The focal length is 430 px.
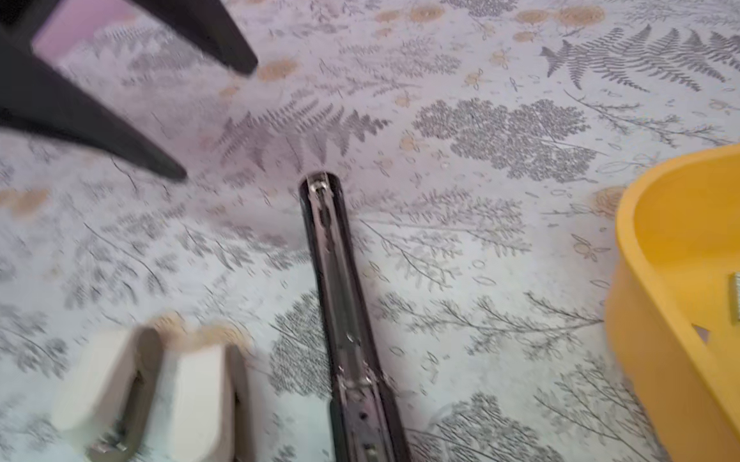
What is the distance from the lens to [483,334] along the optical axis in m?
0.23

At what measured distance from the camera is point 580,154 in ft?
1.02

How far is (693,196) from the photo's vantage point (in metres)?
0.21

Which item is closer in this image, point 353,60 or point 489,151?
point 489,151

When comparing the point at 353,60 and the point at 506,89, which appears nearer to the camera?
the point at 506,89

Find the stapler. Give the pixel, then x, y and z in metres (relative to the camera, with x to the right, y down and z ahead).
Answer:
(346, 307), at (-0.013, 0.035, 0.209)

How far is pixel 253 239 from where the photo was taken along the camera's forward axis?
28.7cm

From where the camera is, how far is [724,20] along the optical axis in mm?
403

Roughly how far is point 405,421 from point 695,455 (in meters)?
0.10

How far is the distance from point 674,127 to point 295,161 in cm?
26.0

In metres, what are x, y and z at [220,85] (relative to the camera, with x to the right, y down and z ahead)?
(-0.161, -0.144, 0.446)

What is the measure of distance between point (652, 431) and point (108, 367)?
239 mm

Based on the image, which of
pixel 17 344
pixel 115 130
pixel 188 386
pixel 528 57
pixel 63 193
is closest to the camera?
pixel 115 130

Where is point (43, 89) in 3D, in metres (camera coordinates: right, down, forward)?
(-0.094, -0.038, 0.113)

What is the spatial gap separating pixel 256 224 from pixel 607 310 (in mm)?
210

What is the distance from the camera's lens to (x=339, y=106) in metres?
0.39

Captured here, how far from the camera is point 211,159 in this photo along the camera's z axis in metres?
0.36

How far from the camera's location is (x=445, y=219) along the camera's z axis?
282 mm
